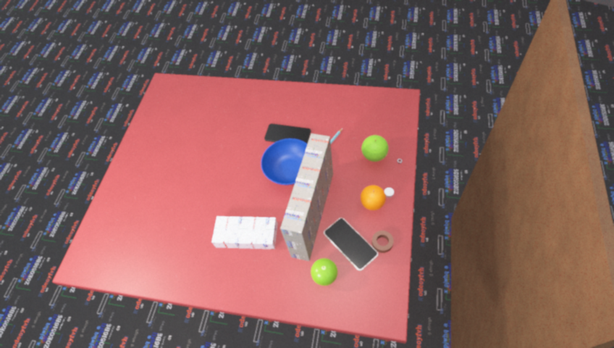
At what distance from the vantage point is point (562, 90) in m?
0.92

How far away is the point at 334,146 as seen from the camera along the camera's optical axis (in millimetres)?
1287

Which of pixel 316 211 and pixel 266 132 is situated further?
pixel 266 132

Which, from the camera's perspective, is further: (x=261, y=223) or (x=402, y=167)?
(x=402, y=167)

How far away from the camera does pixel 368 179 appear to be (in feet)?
3.98

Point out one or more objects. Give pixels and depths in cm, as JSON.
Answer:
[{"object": "box", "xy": [308, 198], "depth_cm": 98.5}, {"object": "phone", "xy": [287, 133], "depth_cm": 132.3}]

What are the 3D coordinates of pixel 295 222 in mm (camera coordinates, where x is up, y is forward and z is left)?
(-113, 955, 26)

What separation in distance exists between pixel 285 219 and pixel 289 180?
28.2cm

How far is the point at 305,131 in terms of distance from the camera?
4.327 feet

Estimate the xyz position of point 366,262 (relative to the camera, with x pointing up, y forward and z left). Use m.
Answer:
(-0.231, 1.077, -0.155)

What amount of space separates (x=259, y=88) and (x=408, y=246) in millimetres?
745

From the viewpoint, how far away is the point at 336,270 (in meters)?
1.04

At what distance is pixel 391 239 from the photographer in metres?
1.09

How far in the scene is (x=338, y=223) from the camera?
1.14 m

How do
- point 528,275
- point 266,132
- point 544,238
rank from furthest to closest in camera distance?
1. point 266,132
2. point 528,275
3. point 544,238

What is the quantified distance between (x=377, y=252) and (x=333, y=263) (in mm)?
130

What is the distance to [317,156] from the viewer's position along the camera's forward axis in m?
1.05

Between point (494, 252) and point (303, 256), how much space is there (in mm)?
643
